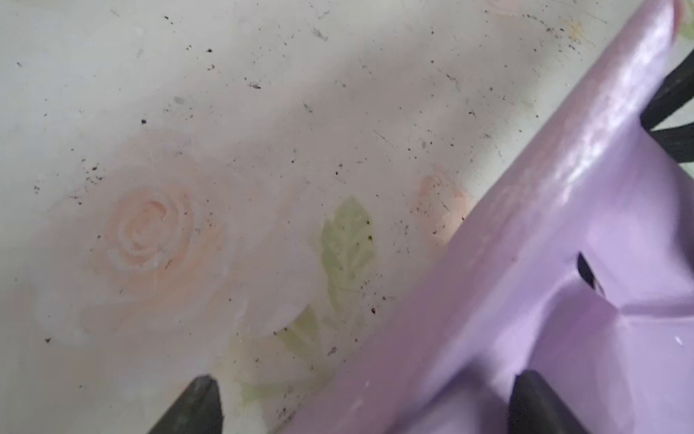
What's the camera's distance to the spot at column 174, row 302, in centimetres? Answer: Close to 21.2 cm.
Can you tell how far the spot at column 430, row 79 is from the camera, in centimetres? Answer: It's roughly 28.8 cm from the lens.
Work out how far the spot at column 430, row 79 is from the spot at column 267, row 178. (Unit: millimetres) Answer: ~122 mm
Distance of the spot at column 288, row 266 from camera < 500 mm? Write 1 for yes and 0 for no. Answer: 1
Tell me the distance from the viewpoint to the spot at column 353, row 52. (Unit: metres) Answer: About 0.278 m from the camera.
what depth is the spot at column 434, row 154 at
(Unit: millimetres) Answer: 273 mm.
